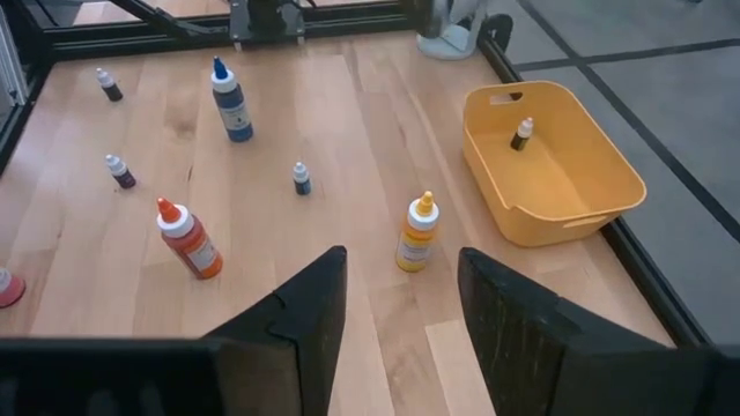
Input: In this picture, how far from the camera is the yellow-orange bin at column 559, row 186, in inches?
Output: 18.7 inches
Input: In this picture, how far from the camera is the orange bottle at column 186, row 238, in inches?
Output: 13.2 inches
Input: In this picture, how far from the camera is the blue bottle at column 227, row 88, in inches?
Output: 17.7 inches
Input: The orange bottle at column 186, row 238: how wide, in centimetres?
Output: 3.4 centimetres
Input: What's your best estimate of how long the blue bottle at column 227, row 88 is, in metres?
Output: 0.113 metres
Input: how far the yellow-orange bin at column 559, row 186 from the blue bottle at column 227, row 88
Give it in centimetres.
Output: 42.9 centimetres
